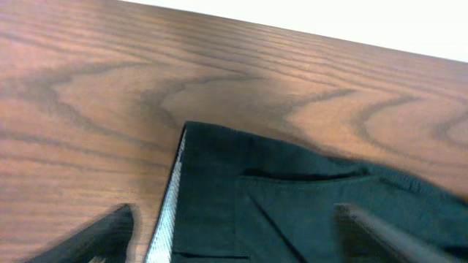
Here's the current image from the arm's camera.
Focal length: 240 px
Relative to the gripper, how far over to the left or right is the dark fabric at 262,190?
Something like 2.3 centimetres to the right.
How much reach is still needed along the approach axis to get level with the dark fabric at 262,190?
About 9.3 centimetres along the axis.
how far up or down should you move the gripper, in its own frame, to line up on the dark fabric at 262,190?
It's 6.4 centimetres down in the gripper's frame.
